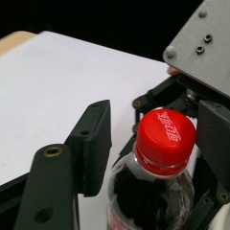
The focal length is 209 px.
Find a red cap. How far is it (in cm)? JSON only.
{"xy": [165, 139], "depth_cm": 10.3}
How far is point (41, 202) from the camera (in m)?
0.050
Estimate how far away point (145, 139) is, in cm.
10.5
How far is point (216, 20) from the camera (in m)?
0.105
